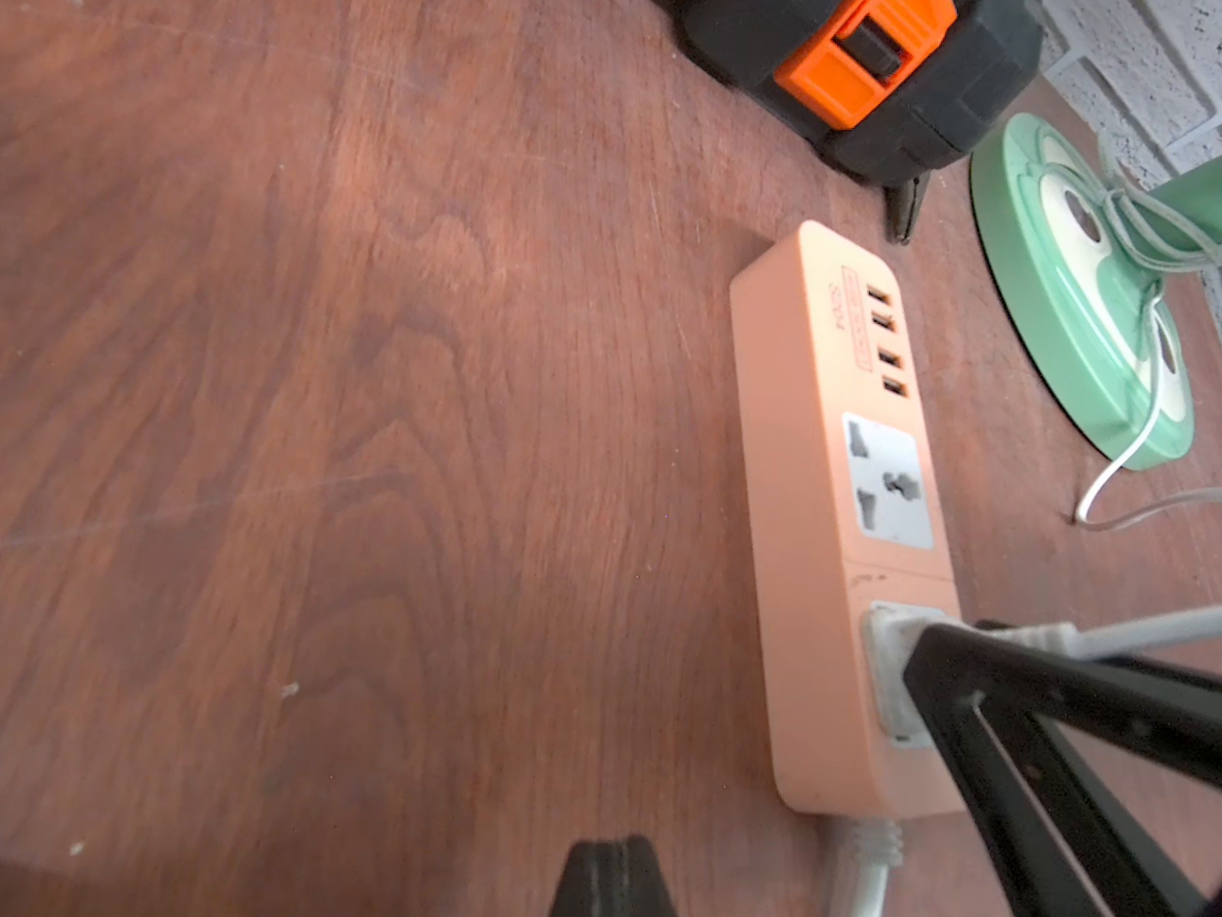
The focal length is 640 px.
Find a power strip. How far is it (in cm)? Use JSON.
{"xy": [846, 520], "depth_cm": 16.0}
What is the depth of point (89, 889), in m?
0.09
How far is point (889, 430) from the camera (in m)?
0.18
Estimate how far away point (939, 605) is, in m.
0.17
